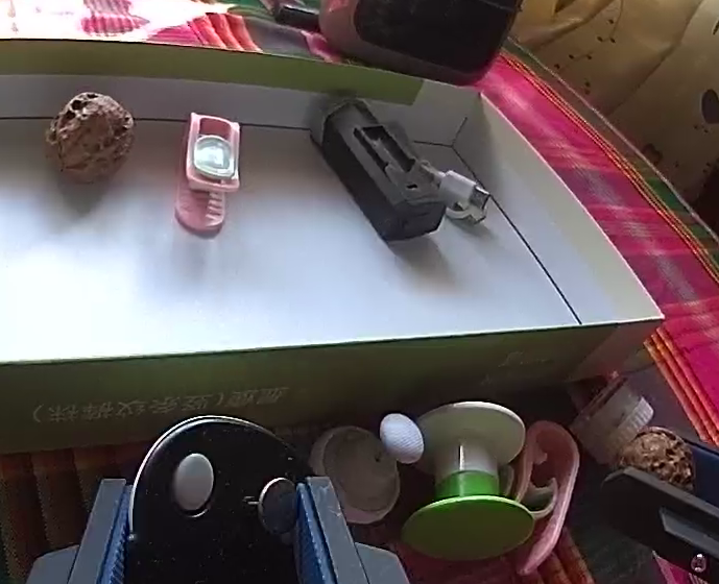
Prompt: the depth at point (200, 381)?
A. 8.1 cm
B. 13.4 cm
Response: B. 13.4 cm

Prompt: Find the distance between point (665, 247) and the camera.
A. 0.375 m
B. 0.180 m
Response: A. 0.375 m

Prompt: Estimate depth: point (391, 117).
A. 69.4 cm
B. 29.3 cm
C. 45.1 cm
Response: B. 29.3 cm

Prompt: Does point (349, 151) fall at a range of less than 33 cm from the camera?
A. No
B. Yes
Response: B. Yes

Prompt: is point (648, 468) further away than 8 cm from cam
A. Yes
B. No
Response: A. Yes

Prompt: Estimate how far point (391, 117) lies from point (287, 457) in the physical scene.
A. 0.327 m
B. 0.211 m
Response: B. 0.211 m

